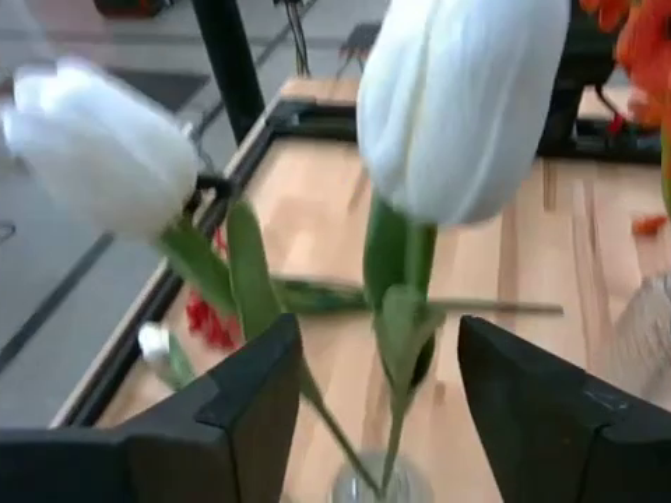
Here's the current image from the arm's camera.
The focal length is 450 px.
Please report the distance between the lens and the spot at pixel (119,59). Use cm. approximately 294.2 cm
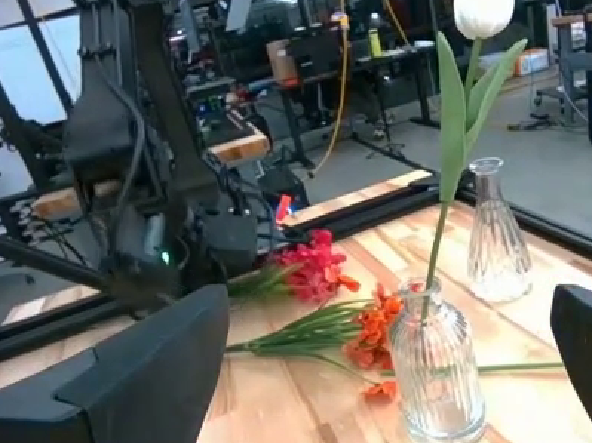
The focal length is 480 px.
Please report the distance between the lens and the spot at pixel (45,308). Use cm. approximately 78.2 cm
